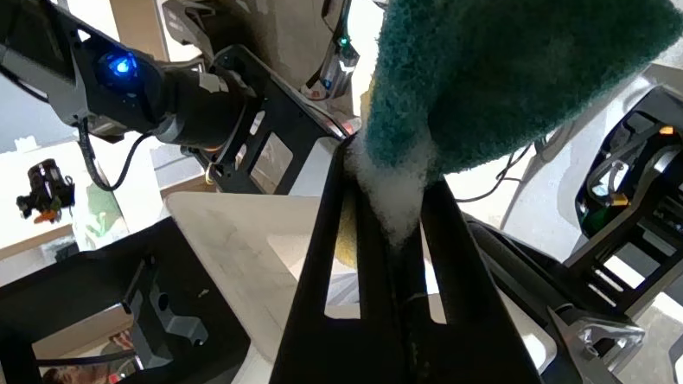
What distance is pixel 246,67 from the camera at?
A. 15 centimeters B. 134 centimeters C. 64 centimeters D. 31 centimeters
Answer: C
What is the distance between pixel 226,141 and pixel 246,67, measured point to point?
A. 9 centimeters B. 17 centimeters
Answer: A
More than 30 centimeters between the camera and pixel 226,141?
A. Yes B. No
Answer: A
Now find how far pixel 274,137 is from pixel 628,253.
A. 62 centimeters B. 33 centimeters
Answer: A
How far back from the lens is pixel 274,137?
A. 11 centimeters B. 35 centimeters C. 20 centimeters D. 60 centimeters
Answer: D
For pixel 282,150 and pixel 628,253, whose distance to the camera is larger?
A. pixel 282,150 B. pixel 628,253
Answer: B
